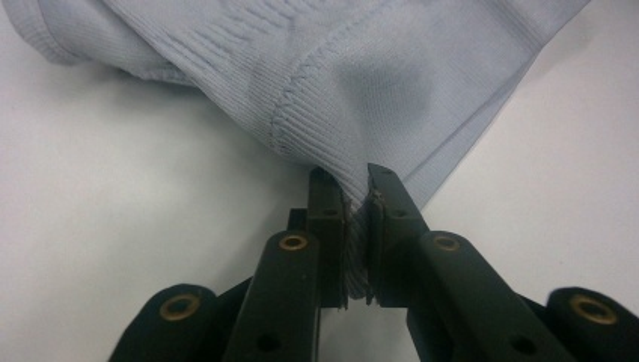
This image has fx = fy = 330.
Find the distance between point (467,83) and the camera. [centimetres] Approximately 12.6 cm.
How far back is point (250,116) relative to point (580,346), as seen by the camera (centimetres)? Approximately 4.1 cm.
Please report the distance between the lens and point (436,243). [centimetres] Approximately 7.1 cm.
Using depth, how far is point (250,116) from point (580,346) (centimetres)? Approximately 8.6 cm.
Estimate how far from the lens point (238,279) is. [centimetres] Approximately 10.8 cm.
